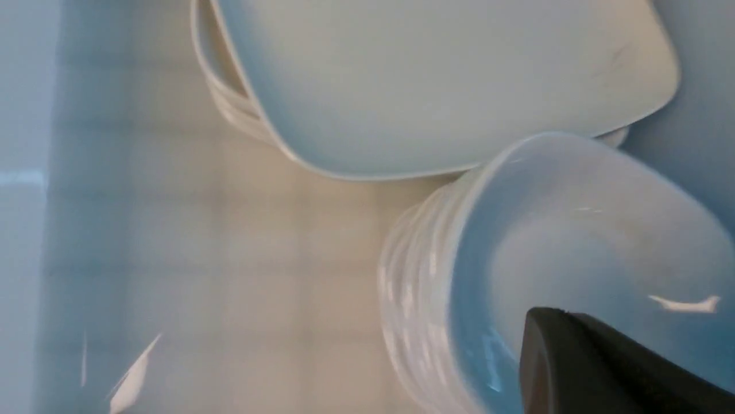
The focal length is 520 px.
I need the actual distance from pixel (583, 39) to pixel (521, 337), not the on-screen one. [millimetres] 166 millimetres
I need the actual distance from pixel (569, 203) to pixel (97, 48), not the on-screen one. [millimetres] 246 millimetres
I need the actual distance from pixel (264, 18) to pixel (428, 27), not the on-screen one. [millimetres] 80 millimetres
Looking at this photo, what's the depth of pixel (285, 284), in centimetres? 27.9 centimetres
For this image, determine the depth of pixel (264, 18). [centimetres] 23.3 centimetres
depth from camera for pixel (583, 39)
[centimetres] 27.4 centimetres
